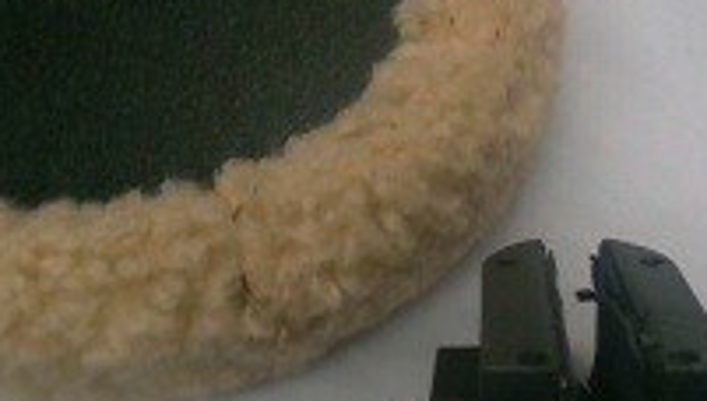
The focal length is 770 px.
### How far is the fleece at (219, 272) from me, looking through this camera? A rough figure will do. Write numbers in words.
four inches

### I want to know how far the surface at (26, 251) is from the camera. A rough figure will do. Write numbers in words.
four inches

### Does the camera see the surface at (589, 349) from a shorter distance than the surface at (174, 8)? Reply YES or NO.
YES

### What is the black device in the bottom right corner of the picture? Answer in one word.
Gripper

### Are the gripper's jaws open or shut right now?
Slightly open

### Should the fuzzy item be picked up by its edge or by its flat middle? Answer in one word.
Edge

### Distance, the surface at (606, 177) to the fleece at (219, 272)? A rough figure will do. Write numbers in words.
three inches

